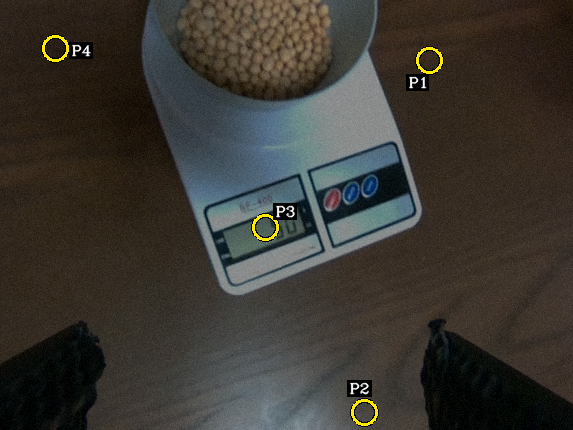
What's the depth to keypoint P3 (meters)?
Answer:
~0.254 metres
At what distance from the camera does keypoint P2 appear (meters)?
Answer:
~0.277 metres
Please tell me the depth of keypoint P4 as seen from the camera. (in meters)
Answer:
~0.253 metres
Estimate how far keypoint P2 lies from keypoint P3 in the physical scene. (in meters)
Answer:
~0.151 metres
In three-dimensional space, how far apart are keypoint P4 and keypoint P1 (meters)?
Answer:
~0.275 metres
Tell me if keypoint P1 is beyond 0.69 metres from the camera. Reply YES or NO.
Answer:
NO
